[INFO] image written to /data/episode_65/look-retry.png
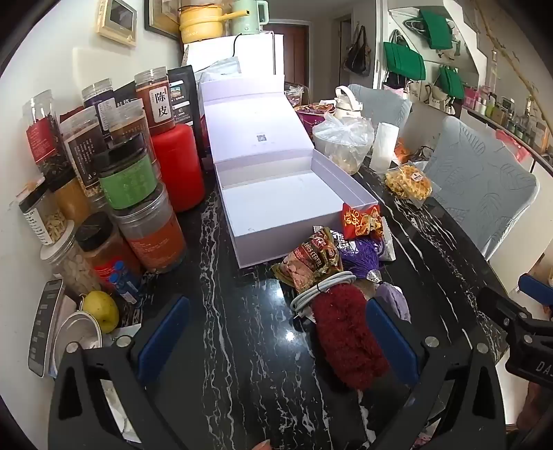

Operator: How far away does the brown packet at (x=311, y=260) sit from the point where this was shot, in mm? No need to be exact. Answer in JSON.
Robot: {"value_mm": 225}
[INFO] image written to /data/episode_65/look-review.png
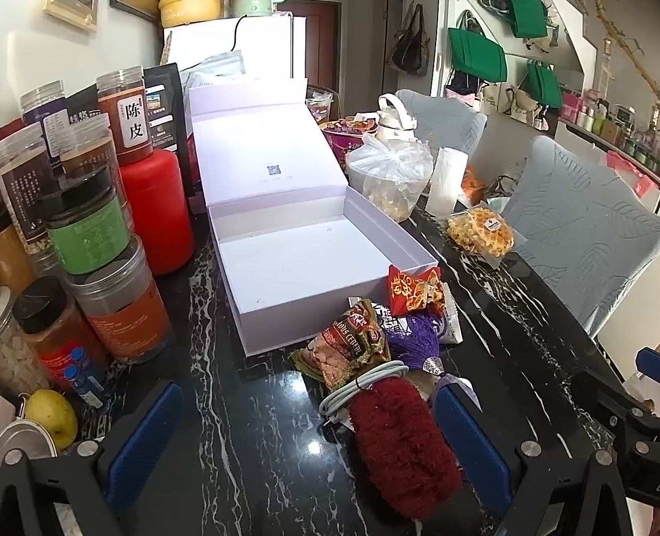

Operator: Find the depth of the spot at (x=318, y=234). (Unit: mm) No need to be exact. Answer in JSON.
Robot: {"value_mm": 454}
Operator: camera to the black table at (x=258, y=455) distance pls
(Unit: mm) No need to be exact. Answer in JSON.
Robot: {"value_mm": 203}
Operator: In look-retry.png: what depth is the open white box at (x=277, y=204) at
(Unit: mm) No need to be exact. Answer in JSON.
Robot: {"value_mm": 381}
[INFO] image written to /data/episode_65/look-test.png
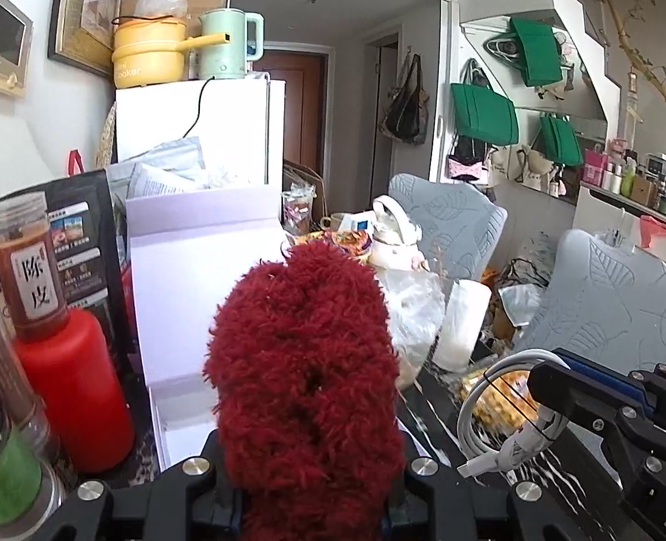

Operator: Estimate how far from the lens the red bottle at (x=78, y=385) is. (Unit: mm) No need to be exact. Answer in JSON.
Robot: {"value_mm": 229}
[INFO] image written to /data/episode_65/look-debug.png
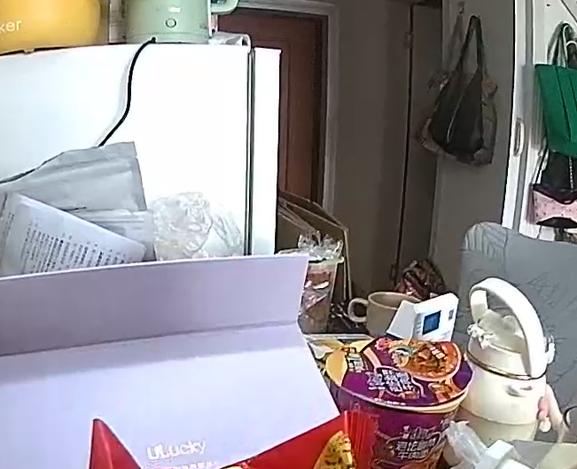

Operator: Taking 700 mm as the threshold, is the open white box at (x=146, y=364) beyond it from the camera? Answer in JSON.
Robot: {"value": false}
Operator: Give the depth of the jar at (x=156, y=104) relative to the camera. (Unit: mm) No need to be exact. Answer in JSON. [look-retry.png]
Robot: {"value_mm": 253}
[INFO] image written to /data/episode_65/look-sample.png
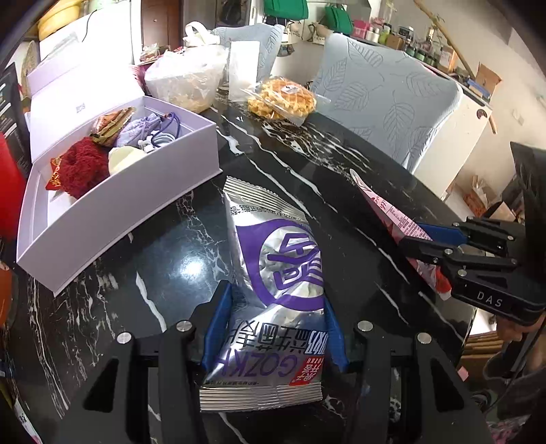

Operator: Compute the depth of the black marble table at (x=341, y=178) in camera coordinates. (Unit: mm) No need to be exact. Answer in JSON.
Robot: {"value_mm": 229}
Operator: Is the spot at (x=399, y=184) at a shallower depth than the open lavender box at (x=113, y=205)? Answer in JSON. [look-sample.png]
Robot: {"value": false}
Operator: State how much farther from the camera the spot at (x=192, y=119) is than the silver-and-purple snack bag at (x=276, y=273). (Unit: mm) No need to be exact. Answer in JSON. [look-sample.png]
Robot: {"value_mm": 91}
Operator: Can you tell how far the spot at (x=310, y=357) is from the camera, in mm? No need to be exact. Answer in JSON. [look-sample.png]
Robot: {"value_mm": 84}
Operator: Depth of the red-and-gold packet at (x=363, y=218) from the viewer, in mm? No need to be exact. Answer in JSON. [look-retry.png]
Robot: {"value_mm": 255}
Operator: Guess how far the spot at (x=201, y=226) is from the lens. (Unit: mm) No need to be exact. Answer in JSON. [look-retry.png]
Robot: {"value_mm": 350}
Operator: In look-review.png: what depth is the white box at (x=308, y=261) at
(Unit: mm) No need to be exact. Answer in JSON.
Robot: {"value_mm": 401}
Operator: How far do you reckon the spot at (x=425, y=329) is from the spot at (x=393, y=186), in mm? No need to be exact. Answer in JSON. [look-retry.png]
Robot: {"value_mm": 317}
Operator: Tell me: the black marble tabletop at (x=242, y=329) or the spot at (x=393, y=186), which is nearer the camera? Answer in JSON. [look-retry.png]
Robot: {"value": "black marble tabletop at (x=242, y=329)"}
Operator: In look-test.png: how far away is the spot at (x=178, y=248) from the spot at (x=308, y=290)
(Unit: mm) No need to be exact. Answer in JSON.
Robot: {"value_mm": 405}
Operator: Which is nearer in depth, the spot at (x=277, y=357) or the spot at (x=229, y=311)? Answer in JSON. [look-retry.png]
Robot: {"value": "spot at (x=277, y=357)"}
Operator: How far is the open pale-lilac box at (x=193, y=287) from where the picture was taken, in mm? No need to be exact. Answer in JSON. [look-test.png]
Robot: {"value_mm": 410}
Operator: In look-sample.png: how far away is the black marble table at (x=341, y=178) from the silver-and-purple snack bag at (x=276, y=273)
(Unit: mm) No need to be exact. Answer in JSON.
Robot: {"value_mm": 173}
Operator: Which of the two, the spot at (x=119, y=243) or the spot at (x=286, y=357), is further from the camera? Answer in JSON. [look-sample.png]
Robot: {"value": "spot at (x=119, y=243)"}
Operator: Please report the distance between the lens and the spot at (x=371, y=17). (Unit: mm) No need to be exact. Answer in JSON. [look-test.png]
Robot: {"value_mm": 2295}
